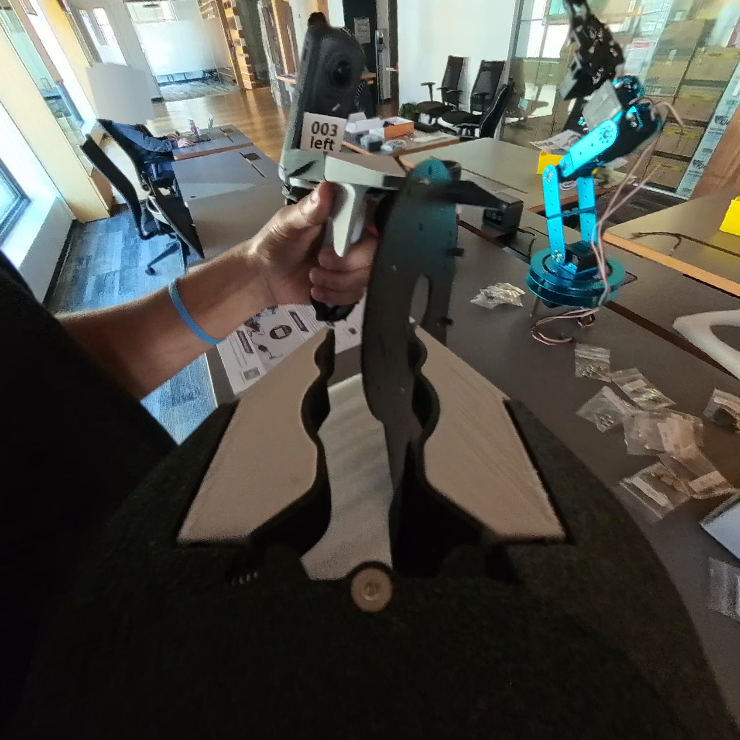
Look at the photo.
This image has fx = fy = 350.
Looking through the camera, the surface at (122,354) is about 32.0cm away.
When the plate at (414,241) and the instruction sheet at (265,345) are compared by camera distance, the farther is the instruction sheet.
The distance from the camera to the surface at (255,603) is 5.1cm.
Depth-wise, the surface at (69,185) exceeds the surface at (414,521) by 349.1cm.
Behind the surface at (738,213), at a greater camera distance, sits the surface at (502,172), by 83.1cm.
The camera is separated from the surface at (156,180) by 341.4cm.
